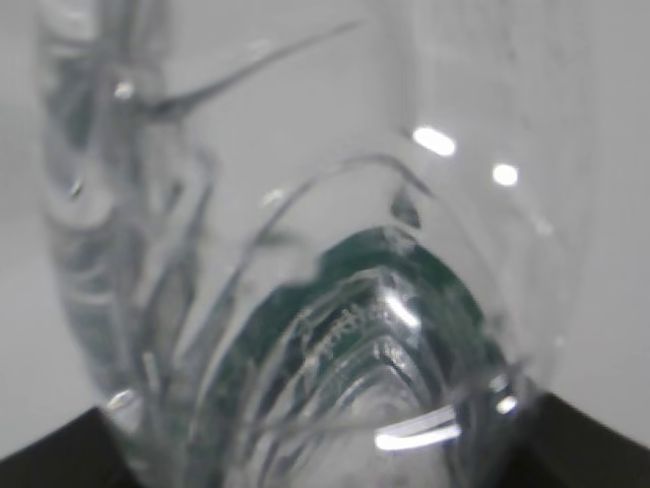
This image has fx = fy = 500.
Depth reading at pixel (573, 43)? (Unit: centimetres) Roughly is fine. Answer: 37
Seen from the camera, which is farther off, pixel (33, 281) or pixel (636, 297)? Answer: pixel (636, 297)
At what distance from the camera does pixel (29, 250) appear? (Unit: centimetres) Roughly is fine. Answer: 28
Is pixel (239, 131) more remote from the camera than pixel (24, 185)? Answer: Yes.
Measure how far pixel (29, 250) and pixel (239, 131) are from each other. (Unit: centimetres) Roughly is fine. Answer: 14
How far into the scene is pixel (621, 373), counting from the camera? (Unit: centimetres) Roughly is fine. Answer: 37
